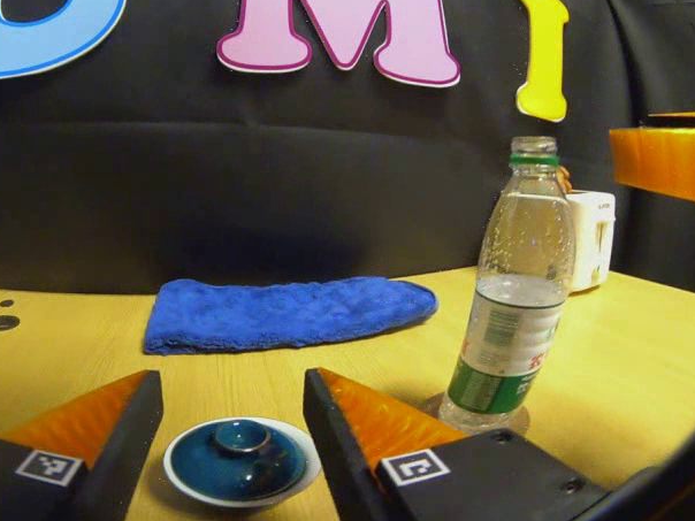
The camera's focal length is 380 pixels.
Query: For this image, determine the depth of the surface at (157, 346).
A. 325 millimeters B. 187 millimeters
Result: A.
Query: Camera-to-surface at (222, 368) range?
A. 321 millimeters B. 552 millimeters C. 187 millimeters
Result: A.
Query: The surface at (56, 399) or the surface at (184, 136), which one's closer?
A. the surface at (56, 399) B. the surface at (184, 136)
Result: A.
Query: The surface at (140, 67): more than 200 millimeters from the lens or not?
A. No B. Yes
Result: B.
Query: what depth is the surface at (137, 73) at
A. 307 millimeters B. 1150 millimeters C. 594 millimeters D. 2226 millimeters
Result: A.
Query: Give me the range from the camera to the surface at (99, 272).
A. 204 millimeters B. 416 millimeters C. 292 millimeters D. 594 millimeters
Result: B.
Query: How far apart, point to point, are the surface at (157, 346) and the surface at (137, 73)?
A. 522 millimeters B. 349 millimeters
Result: B.
